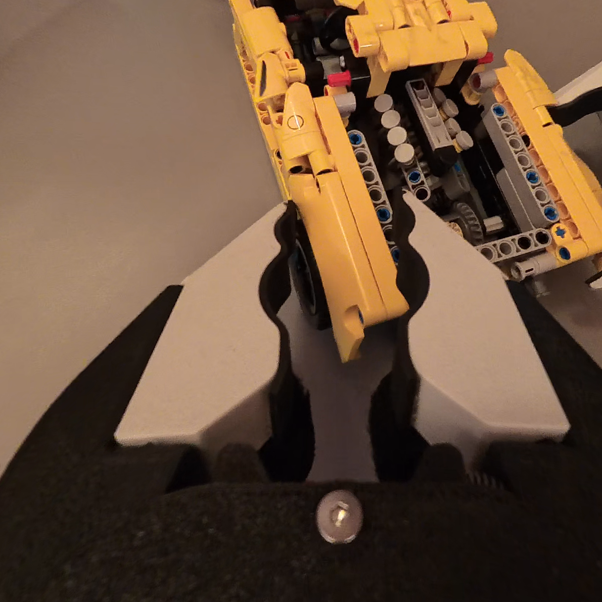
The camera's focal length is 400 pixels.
the point at (535, 263) vs the point at (453, 309) depth delta ... 2 inches
the point at (453, 309) to the point at (187, 233) straight line ... 5 inches
the point at (328, 385) depth estimate ... 7 inches
further back: the point at (7, 356) or the point at (303, 250) ... the point at (7, 356)
est. distance the point at (535, 263) to the point at (7, 356) ... 8 inches
